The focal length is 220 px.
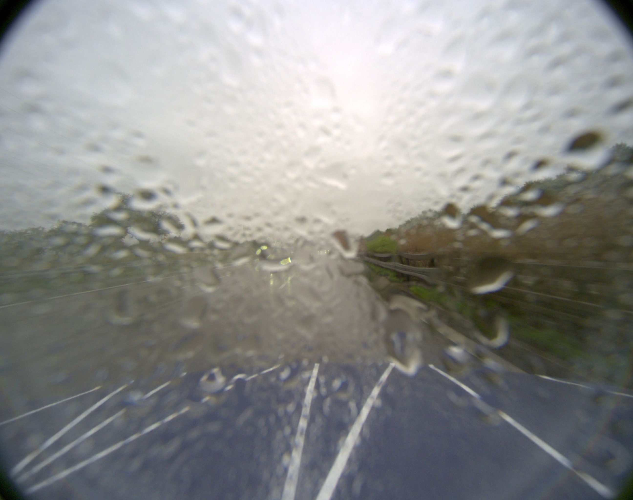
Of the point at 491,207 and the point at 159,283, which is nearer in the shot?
the point at 159,283

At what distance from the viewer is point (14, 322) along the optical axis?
569 centimetres

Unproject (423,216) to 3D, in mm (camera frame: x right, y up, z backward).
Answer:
(31845, 10747, -66700)

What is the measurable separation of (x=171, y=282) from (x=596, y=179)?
41928 mm

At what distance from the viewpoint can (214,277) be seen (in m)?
14.1

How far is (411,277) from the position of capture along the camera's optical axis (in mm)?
7765

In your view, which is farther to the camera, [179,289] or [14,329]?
[179,289]

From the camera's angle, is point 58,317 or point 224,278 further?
point 224,278

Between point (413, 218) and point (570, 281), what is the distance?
79.5 meters

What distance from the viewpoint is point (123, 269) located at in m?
16.0

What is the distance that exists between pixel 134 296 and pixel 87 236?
29177 mm

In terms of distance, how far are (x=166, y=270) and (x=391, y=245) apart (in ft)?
64.0

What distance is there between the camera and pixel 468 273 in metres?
5.06

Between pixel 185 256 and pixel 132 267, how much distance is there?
43.9 ft

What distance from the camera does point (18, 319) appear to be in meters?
5.73

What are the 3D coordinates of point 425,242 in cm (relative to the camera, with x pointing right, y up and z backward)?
(450, 44, -932)

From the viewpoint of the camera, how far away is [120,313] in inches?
251

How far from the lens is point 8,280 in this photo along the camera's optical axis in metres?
10.1

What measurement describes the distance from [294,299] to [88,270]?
59.8ft

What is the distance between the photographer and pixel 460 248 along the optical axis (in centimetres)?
644

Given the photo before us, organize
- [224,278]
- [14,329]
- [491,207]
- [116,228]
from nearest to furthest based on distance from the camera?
[14,329]
[224,278]
[491,207]
[116,228]

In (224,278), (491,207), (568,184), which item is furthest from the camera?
(491,207)

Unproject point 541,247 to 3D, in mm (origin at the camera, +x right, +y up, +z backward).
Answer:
(4607, 92, -4587)
